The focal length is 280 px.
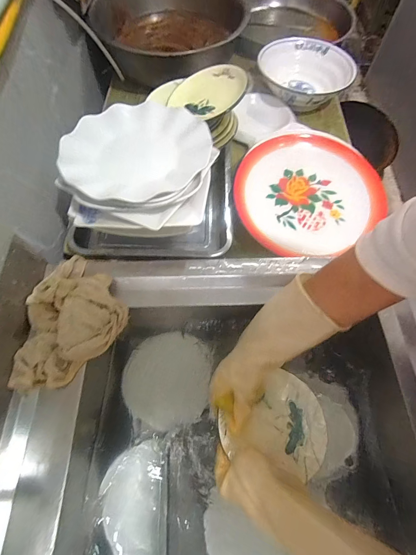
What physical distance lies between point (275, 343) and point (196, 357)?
6.57 inches

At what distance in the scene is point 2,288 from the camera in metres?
0.338

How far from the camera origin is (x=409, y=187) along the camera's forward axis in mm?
1659

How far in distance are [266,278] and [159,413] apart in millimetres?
286

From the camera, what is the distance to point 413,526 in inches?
13.89

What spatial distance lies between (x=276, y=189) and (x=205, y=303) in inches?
10.86

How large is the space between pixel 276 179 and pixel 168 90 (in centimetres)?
30.9

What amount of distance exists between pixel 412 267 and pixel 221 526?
0.409 meters

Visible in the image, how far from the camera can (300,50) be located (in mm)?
719

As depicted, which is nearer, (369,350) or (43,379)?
(43,379)

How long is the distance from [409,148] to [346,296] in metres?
1.766

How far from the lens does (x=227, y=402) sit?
1.345 feet

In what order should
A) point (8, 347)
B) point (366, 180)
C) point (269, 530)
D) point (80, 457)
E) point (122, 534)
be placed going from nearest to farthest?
point (269, 530), point (8, 347), point (122, 534), point (80, 457), point (366, 180)

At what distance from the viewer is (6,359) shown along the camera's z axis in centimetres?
34.3

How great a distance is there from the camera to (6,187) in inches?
16.06

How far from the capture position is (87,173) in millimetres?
391

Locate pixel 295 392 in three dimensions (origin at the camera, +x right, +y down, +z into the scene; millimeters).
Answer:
(138, 182, 437)

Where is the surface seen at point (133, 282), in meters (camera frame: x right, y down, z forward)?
(-0.113, 0.007, 0.419)

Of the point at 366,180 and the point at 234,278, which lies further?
the point at 366,180

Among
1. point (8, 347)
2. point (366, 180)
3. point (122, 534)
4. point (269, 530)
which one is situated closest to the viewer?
point (269, 530)

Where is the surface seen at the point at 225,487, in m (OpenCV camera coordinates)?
(0.021, 0.259, 0.341)

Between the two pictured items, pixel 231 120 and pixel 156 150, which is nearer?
pixel 156 150

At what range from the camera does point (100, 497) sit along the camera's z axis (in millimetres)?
397
